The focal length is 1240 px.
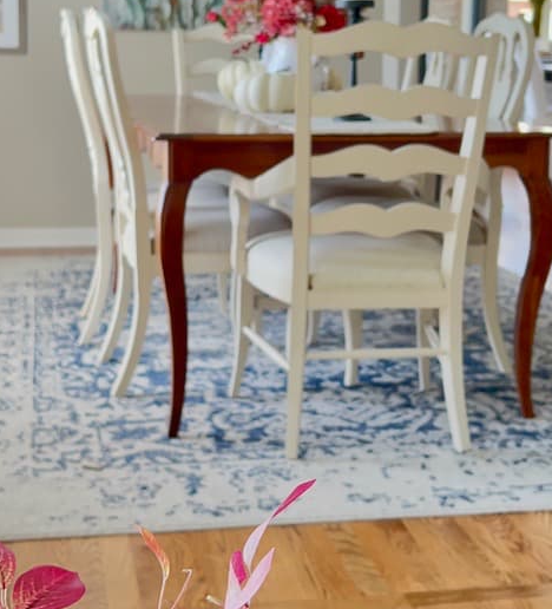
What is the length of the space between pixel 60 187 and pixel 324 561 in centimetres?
385

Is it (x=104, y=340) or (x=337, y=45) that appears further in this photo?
(x=104, y=340)

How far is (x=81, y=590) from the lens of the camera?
52 cm

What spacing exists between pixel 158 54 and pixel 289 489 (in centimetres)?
358

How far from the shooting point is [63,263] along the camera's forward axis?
5392 millimetres

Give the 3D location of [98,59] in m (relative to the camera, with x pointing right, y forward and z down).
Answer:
(-0.49, 3.36, -0.67)

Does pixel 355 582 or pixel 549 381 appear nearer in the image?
pixel 355 582

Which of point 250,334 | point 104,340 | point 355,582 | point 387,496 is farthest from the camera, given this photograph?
point 104,340

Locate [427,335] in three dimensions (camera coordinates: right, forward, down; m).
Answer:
(0.41, 3.35, 0.08)

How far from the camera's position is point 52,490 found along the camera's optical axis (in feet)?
8.74

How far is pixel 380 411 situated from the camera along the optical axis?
326cm

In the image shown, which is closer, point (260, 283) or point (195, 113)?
point (260, 283)

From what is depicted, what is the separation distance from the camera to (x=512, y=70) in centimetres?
392

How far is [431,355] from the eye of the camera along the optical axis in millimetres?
2944

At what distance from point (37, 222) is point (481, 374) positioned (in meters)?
2.91

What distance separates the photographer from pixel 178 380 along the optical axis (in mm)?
3042

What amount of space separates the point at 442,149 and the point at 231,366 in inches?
39.7

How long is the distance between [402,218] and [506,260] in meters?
2.82

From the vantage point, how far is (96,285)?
4135mm

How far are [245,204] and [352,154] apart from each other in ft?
1.81

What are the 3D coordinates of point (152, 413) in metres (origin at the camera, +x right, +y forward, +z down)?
(-0.32, 3.23, 0.28)

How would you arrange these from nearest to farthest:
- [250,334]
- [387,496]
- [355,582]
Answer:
[355,582], [387,496], [250,334]

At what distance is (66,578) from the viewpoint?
0.50m
